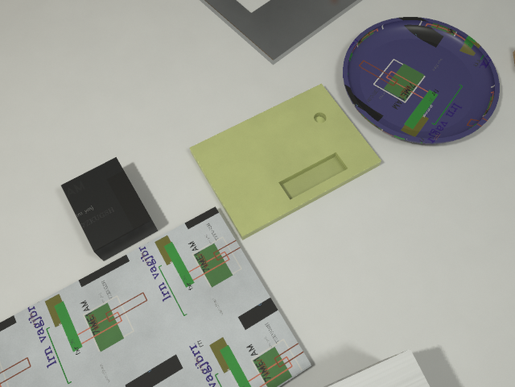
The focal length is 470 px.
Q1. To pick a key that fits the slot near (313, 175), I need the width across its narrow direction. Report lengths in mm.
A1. Around 21mm

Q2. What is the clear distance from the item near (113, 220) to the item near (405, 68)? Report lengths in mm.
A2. Around 229mm

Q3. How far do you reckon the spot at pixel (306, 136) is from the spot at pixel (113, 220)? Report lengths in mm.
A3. Around 199mm

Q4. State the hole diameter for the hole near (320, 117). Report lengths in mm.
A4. Around 13mm

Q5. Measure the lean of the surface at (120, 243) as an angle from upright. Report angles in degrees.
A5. Around 1°

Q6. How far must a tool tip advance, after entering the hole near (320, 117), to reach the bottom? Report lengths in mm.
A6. Around 8mm

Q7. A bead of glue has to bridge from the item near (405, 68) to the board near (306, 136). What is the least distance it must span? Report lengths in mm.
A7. Around 12mm

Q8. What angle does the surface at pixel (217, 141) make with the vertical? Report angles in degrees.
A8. Around 90°

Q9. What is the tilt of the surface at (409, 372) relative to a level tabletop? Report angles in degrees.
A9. Around 0°

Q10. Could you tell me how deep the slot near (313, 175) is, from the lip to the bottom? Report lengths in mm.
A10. Around 10mm

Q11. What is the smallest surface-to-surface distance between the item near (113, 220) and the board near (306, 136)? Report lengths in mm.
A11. Around 63mm

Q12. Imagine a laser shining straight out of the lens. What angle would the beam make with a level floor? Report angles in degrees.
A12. Around 66°

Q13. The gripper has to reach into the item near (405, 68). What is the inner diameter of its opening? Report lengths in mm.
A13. Around 152mm

